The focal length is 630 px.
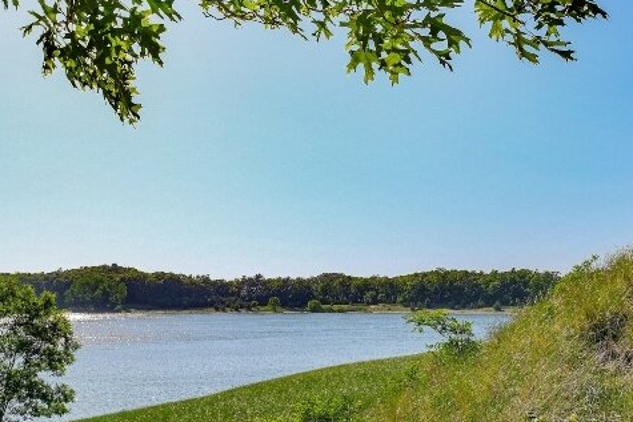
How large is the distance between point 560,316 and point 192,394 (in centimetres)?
2844

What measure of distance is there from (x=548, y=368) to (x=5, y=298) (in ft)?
56.4

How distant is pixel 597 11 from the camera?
3701mm

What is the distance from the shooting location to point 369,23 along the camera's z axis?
144 inches

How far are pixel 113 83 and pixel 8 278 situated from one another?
1823 centimetres

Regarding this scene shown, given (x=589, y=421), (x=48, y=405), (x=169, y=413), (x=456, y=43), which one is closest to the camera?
(x=456, y=43)

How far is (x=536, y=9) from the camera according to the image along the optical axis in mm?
3948

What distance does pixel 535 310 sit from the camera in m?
11.7

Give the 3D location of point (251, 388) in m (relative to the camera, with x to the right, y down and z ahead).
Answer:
(-3.55, 9.55, 33.75)

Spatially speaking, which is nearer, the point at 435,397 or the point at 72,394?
the point at 435,397

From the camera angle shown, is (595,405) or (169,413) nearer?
(595,405)

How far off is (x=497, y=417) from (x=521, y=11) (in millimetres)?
4686

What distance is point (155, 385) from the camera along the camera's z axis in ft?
126

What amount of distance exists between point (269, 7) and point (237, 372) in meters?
43.1

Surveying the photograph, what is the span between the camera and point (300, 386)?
107ft

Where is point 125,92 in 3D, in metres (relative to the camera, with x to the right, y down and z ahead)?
(-1.25, -0.78, 4.06)

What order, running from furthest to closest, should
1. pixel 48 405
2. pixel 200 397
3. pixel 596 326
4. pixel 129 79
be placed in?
pixel 200 397 → pixel 48 405 → pixel 596 326 → pixel 129 79

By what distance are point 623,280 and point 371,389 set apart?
1923 cm

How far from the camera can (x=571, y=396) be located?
6.80m

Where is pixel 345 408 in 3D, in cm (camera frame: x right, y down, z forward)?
(53, 367, 1183)

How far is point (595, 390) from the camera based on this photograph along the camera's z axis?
6690mm

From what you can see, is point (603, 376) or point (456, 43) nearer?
point (456, 43)

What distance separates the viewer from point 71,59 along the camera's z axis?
369cm
